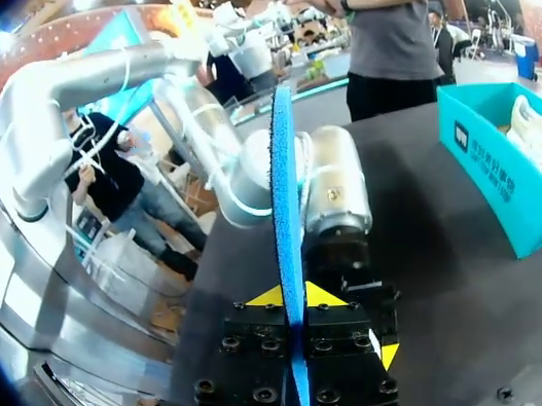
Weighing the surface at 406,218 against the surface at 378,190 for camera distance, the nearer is the surface at 406,218.
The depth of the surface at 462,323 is 17 cm.
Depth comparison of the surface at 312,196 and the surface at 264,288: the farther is the surface at 264,288.
